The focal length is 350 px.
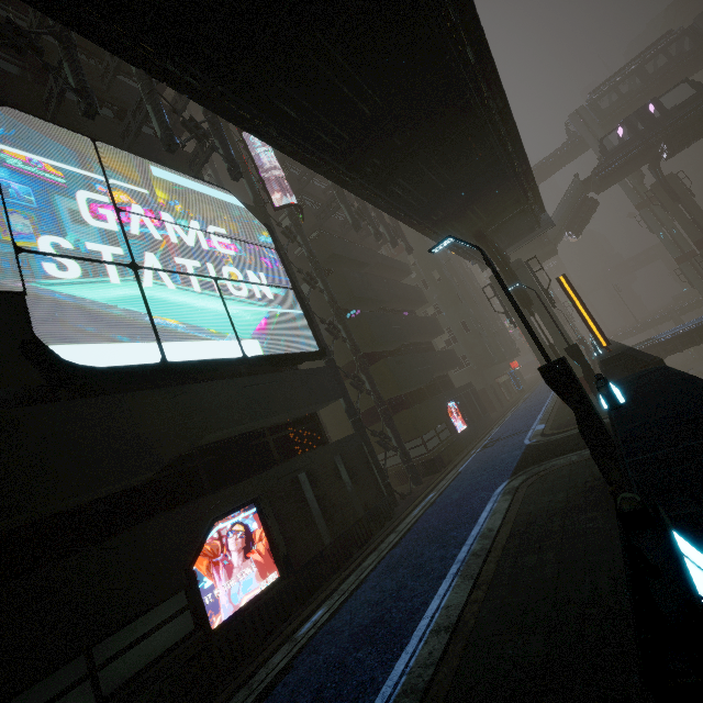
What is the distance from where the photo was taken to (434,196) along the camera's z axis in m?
15.0

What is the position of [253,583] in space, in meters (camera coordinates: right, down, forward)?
(-2.38, 5.63, 8.52)

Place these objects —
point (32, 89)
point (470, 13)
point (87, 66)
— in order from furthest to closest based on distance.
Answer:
point (87, 66)
point (32, 89)
point (470, 13)

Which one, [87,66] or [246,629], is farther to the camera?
[87,66]

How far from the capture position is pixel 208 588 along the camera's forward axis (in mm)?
7770

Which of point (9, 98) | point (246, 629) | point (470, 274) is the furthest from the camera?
point (470, 274)

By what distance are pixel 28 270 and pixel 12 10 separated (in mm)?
13517

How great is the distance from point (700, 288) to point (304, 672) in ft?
205

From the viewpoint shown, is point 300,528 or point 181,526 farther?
point 300,528

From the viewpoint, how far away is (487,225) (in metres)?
20.3

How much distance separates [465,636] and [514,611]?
847 mm

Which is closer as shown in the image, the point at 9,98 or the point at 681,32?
the point at 9,98

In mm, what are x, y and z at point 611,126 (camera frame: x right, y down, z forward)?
(39332, -34010, 53219)

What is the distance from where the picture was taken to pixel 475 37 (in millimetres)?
9828

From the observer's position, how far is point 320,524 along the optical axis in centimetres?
1073

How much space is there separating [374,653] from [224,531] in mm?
4451

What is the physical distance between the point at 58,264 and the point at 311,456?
8696 millimetres

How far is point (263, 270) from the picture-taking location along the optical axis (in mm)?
14336

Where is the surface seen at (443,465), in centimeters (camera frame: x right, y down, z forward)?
(476, 590, 1823)

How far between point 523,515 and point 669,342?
3490 centimetres

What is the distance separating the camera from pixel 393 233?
1081 inches

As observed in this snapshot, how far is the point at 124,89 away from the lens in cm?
1535

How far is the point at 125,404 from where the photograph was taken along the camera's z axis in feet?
27.3
